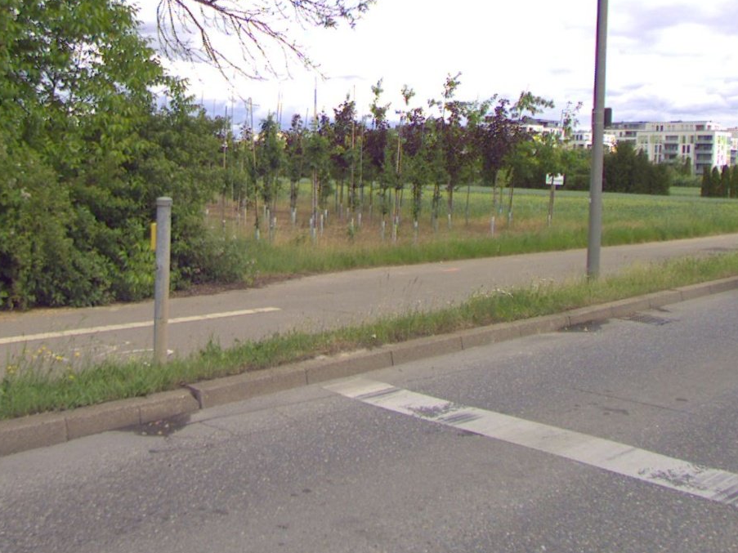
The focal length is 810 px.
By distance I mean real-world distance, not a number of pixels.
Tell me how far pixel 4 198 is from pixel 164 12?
742cm

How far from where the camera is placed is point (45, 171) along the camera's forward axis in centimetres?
947

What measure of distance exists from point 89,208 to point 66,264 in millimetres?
836

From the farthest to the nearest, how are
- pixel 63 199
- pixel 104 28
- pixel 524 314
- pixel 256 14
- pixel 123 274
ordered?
pixel 256 14, pixel 104 28, pixel 123 274, pixel 63 199, pixel 524 314

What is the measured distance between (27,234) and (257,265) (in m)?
6.47

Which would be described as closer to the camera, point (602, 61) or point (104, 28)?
point (104, 28)

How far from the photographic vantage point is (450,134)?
3224 cm

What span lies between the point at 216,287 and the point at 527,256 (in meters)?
11.0

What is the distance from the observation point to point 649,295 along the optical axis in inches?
419

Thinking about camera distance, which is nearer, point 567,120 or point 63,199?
point 63,199

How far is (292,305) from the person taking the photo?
11062mm

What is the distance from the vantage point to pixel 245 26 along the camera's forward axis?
48.4 ft

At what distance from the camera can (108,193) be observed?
38.3ft

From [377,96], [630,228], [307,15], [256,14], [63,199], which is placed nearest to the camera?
[63,199]

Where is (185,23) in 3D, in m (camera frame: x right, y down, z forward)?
(-3.96, -5.29, 16.89)

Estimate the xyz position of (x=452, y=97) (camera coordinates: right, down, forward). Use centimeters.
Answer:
(319, -674, 3226)

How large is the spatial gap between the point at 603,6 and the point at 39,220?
867 centimetres

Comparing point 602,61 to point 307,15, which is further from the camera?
point 307,15

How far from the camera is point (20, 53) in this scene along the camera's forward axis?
12.4 meters

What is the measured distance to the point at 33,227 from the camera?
9545 millimetres

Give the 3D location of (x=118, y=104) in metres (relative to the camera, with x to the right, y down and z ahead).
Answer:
(-3.53, -2.33, 10.95)

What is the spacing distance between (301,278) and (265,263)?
1103 millimetres

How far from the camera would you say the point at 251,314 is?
393 inches
